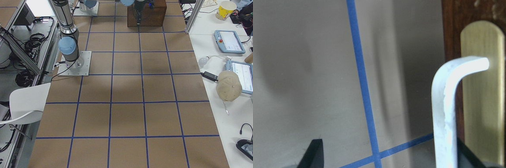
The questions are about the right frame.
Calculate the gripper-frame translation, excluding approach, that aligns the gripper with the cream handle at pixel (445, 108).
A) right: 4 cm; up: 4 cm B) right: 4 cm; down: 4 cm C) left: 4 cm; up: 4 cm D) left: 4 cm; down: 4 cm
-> A) right: 4 cm; up: 4 cm
